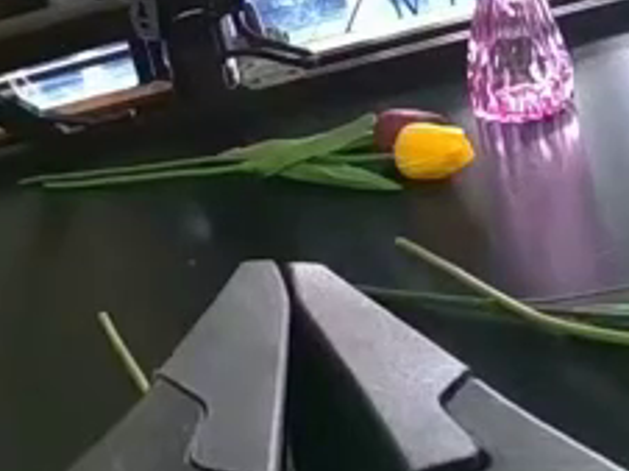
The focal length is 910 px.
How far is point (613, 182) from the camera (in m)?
0.506
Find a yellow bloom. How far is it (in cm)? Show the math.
Position in the image: (432, 149)
Edge pixels: (393, 151), (474, 151)
Apparent size = 474 - 393 = 81 px
Real size ≈ 4.8 cm
Distance = focal length · real size / apparent size = 910 · 4.8 / 81 = 53.9 cm
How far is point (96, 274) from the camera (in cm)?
55.3
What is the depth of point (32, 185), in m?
0.740
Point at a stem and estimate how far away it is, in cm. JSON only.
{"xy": [544, 321], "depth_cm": 38.7}
